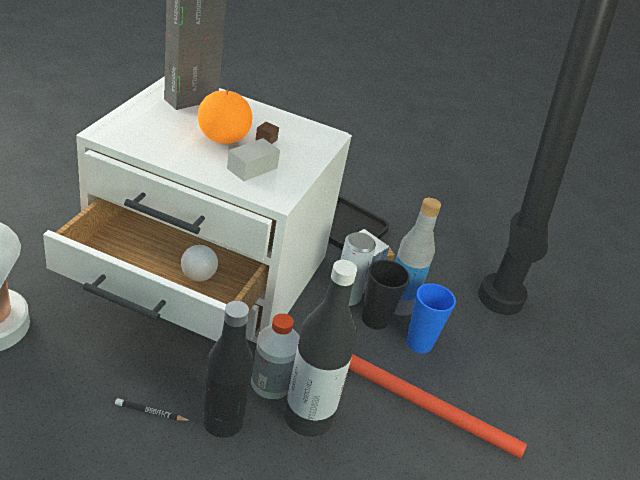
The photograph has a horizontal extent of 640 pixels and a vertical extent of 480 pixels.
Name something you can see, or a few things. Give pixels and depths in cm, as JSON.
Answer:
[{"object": "block", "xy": [253, 159], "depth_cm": 102.3}, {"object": "cup", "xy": [429, 318], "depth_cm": 113.9}]

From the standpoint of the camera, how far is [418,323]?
1160mm

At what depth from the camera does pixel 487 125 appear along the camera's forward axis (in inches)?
74.58

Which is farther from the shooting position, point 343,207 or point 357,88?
point 357,88

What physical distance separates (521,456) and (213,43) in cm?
79.8

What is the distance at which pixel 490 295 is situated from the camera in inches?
51.18

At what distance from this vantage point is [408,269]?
1.199 m

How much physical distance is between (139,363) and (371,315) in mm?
392

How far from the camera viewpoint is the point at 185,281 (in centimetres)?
109.5

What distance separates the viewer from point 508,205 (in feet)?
5.266

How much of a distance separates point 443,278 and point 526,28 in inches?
59.73

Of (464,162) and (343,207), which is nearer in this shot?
(343,207)

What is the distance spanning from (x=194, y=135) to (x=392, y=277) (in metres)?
0.412

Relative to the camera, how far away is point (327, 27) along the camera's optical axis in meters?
2.238

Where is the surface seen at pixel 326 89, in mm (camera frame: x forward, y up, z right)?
(1904, 408, 18)

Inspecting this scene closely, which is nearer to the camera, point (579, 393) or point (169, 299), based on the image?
point (169, 299)

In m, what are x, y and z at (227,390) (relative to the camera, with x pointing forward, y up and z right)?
(0.943, -0.202, -0.124)

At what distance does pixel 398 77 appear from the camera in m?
2.037
